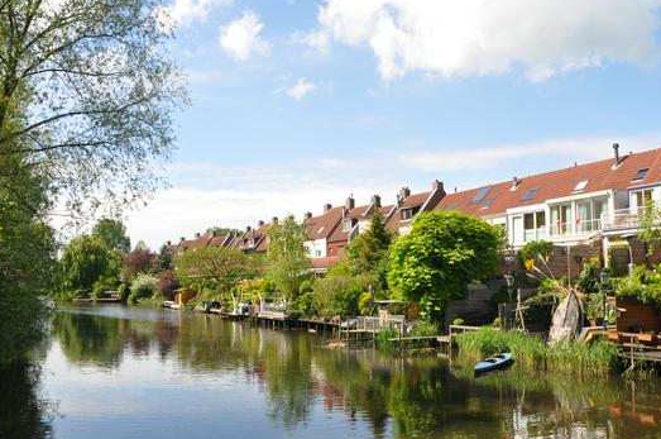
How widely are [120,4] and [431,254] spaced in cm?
2191

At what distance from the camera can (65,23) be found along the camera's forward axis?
742 inches

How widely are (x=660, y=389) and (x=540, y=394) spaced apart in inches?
158

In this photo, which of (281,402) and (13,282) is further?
(281,402)

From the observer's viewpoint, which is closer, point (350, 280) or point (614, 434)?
point (614, 434)

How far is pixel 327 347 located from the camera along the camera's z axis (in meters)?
38.5

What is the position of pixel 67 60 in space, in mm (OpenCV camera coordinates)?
(-7377, -4475, 19128)

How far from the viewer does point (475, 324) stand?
3641 centimetres

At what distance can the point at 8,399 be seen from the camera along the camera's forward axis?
22475mm

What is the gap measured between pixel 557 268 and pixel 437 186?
1075 inches

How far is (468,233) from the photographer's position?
1427 inches

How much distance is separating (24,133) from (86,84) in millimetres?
2163

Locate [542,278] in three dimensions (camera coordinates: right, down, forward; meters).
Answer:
(11.45, 3.20, 35.90)

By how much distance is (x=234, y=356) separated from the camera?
116ft

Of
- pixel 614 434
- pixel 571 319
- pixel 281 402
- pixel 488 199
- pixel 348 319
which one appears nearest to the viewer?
pixel 614 434

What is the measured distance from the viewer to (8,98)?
60.2 ft

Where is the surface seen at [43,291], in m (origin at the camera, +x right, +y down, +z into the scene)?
(-8.49, 2.13, 20.25)

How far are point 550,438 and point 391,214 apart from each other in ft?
165

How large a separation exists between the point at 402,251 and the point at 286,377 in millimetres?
12138

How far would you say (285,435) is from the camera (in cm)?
1785

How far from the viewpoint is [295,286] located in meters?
55.8

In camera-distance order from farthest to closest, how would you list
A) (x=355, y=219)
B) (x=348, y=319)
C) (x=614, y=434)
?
(x=355, y=219) > (x=348, y=319) > (x=614, y=434)

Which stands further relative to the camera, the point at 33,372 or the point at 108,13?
the point at 33,372
